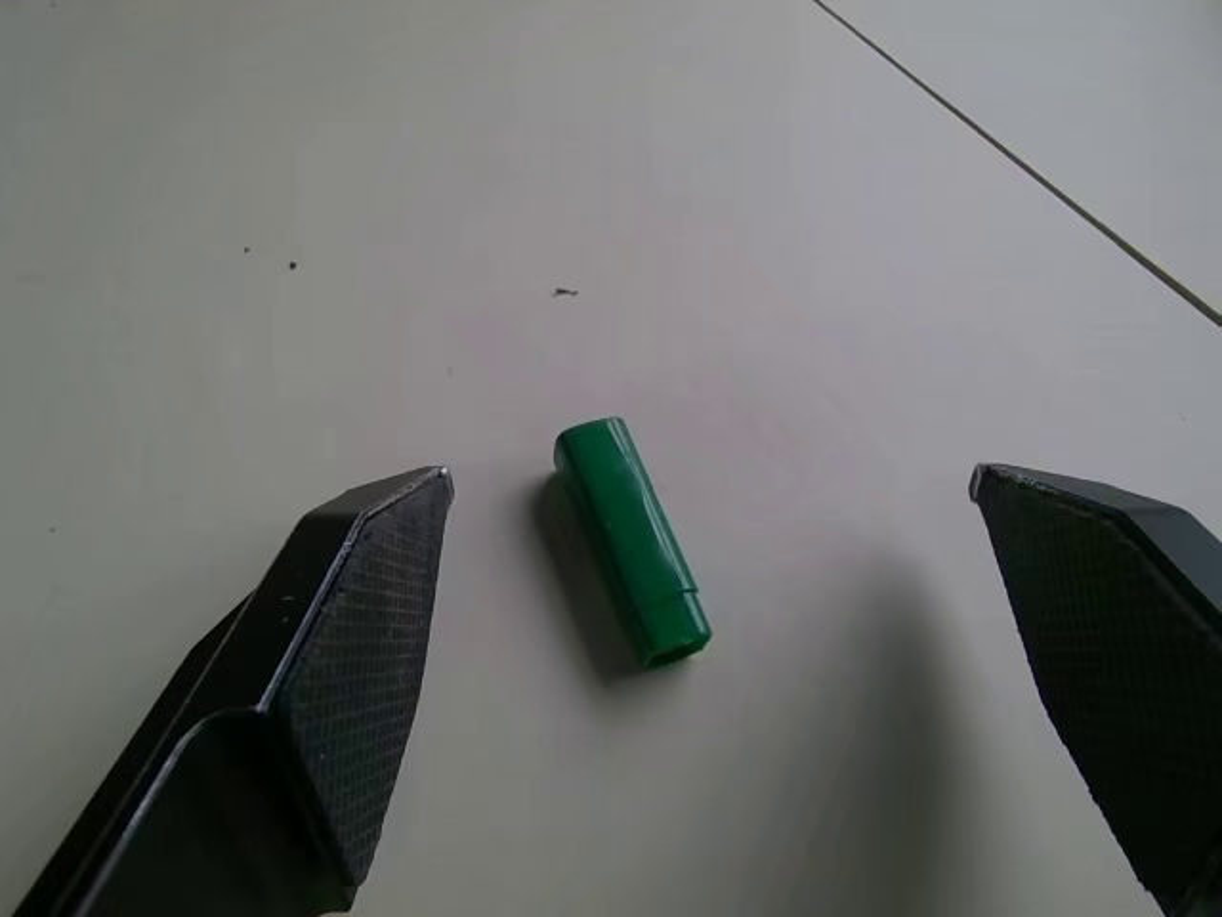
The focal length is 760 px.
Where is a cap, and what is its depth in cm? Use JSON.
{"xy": [634, 543], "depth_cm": 10.0}
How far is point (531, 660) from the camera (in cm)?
10.2
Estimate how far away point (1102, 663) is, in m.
0.074
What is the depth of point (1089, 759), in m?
0.077
